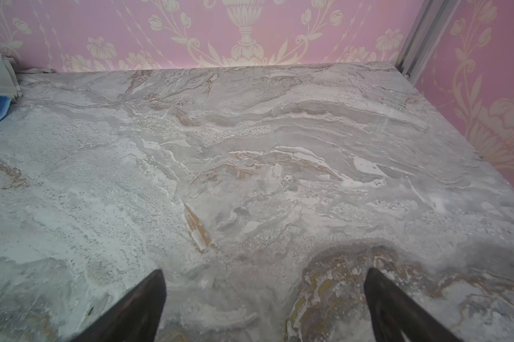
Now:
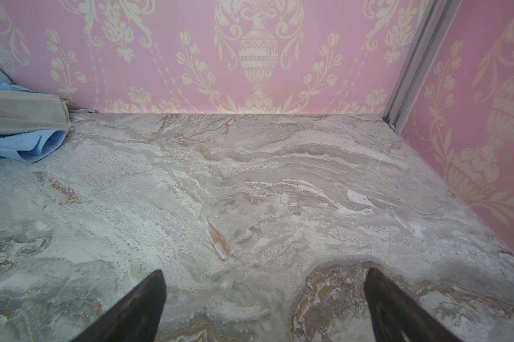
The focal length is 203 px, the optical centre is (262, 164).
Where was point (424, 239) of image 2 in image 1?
[447, 215]
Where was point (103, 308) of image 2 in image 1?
[52, 320]
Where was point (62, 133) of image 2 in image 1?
[6, 99]
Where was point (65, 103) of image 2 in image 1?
[9, 61]
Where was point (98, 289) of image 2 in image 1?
[46, 296]
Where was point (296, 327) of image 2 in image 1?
[290, 334]
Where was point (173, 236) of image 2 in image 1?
[141, 224]
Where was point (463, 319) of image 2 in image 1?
[495, 315]
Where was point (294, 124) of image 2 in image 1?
[290, 78]
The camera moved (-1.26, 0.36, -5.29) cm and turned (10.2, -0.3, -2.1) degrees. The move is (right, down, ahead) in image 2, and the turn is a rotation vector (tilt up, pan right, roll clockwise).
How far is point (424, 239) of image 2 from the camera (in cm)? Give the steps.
In image 1: (447, 215)
Lens distortion: small
Without the rotation = (447, 215) rotated by (-10.2, 0.3, 2.1) degrees = (459, 264)
Disparity in x = 459 - 424 = 35 px
Pixels from centre = 459 - 262 = 197 px
Depth = (focal length * move right - pixels from centre * move ahead) / disparity = (203 * (-1.26) - 197 * (-5.29)) / 35 = (-255.78 - (-1042.13)) / 35 = 786.35 / 35 = 22.5 cm
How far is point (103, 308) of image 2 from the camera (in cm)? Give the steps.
In image 1: (52, 320)
Lens distortion: small, but non-square pixels can throw off triangulation
Depth by eye ≈ 17.5 cm
